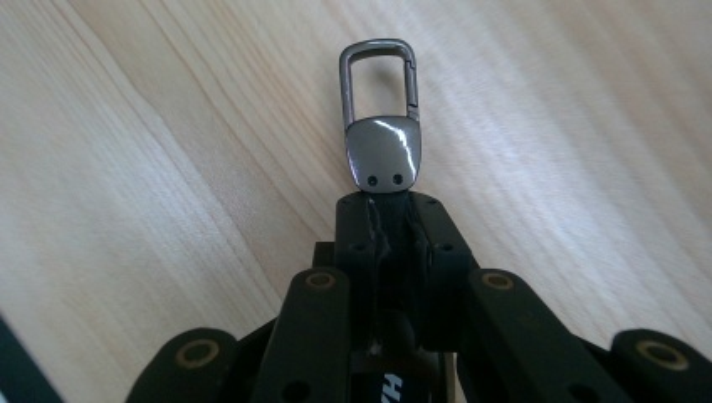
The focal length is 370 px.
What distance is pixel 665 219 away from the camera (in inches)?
4.46

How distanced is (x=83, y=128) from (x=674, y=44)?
0.631ft

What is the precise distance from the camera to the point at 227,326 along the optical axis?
0.408 feet

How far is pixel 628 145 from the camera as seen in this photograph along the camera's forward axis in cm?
11.3

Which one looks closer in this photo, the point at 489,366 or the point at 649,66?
the point at 489,366

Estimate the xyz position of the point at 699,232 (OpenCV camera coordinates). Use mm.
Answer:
(107, 10, 113)

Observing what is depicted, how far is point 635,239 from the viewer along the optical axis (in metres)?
0.114

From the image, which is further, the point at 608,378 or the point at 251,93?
the point at 251,93

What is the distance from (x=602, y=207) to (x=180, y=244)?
138 mm

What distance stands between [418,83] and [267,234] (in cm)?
7.0

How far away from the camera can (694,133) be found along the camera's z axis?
4.39 inches

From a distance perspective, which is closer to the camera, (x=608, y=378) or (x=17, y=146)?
(x=608, y=378)

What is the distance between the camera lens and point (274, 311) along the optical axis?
0.123m

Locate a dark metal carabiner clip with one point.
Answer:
(380, 108)

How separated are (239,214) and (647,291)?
0.134 metres

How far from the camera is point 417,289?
8.1cm

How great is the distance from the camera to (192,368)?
51 millimetres

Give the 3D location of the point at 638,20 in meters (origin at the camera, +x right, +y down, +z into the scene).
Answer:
(0.087, -0.055, 0.111)
